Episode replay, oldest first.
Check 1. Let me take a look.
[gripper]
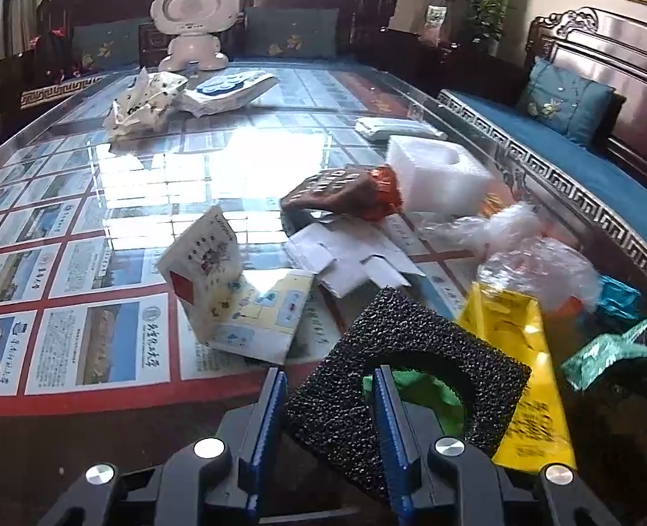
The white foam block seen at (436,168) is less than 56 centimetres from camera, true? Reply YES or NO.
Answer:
YES
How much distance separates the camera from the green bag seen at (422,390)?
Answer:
15.9 centimetres
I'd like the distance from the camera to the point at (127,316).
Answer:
21.4 centimetres
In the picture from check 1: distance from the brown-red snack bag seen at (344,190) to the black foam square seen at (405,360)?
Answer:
17.9 centimetres
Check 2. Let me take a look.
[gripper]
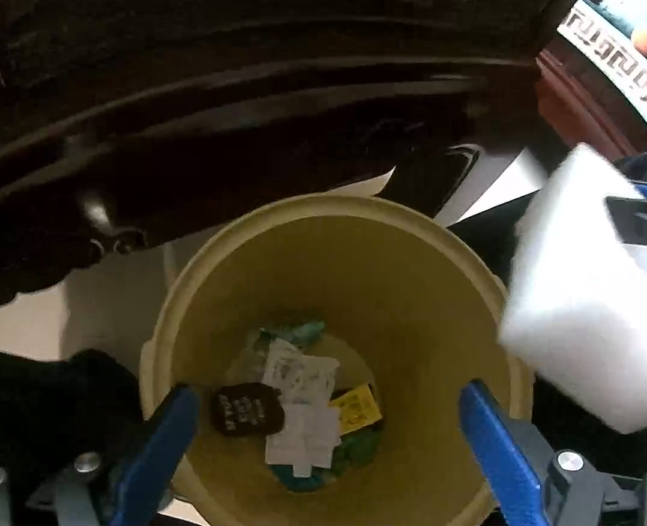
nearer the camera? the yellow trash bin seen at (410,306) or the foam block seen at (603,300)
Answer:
the foam block
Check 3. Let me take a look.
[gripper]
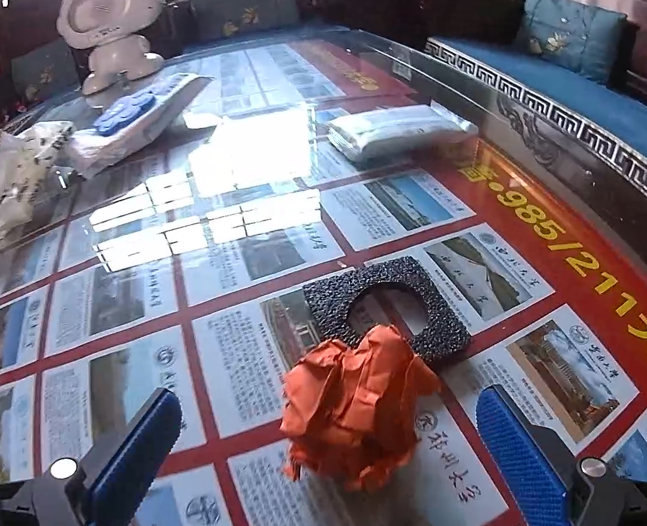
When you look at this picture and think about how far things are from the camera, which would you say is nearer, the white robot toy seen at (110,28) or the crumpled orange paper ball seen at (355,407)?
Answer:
the crumpled orange paper ball
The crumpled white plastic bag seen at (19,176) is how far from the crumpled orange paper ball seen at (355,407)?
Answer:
38.7 centimetres
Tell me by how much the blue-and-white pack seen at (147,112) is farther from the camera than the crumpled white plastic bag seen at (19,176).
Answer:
8.6 centimetres
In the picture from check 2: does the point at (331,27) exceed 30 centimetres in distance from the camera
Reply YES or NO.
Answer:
NO
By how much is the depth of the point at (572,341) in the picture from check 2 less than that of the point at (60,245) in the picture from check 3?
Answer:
18.1 centimetres
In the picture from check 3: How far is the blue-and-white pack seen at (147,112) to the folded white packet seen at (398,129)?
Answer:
27.5 centimetres
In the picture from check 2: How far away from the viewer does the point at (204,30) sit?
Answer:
15.5 centimetres
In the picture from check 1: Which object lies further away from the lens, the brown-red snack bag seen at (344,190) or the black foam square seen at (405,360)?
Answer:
the brown-red snack bag
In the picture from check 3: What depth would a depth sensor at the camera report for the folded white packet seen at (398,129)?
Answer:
31.1 centimetres
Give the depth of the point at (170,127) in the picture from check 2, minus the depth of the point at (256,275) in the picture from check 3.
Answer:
-3.1 centimetres
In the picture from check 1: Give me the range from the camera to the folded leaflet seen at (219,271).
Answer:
22.3 centimetres
